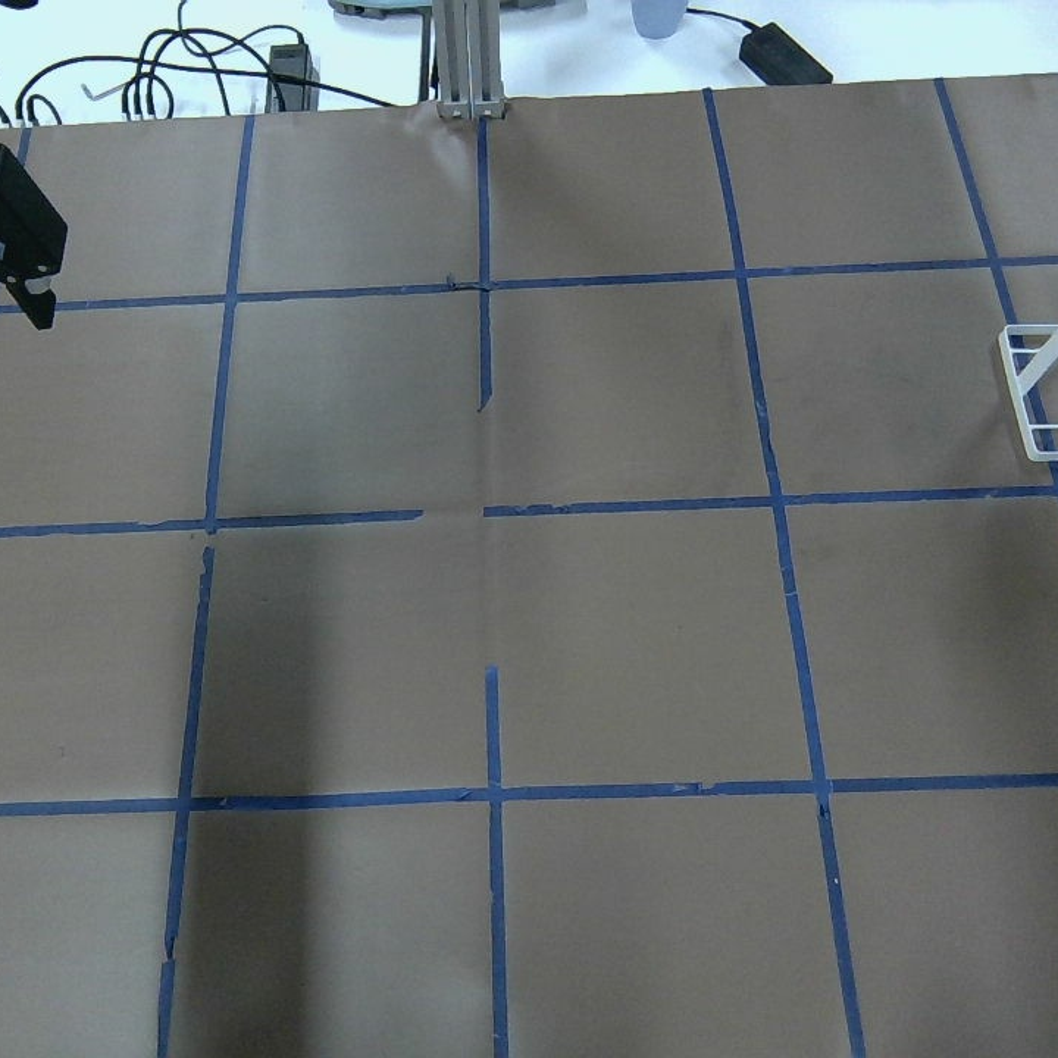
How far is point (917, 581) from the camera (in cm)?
83.8
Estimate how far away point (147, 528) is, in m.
0.897
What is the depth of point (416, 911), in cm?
75.2
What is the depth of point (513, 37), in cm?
122.8
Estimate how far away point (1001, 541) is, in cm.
84.7
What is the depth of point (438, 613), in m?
0.848
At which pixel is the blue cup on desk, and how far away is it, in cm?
(657, 19), 118.7 cm
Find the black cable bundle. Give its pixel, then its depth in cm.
(168, 50), 123.1 cm
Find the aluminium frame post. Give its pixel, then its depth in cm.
(469, 65), 100.2 cm
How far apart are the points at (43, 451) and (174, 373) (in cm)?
13.7
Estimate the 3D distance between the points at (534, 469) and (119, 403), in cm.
38.9
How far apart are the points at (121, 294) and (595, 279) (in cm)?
45.9
